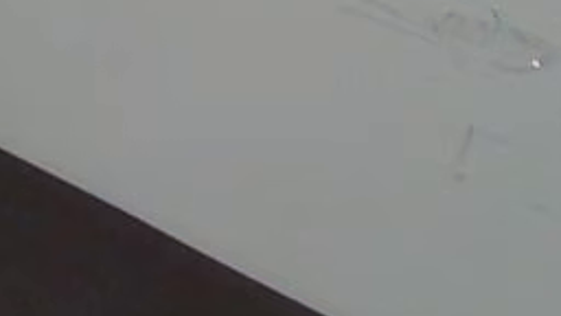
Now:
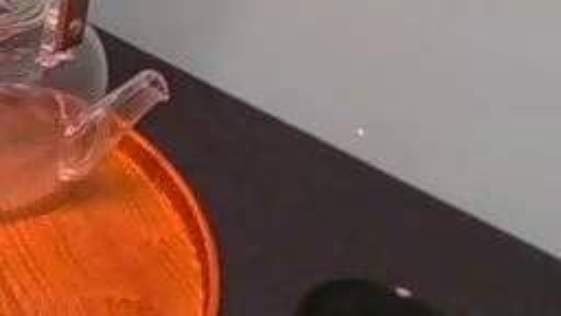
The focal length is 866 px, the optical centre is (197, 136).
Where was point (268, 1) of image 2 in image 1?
out of view
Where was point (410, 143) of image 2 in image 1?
out of view
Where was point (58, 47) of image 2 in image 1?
out of view
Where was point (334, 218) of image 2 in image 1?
out of view
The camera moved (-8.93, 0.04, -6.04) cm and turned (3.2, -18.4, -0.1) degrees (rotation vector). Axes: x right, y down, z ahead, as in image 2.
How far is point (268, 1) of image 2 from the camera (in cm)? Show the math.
Match in image 1: out of view, so can't triangulate
Depth: about 56.1 cm
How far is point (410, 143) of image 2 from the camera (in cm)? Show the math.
Match in image 1: out of view, so can't triangulate
Depth: about 53.2 cm
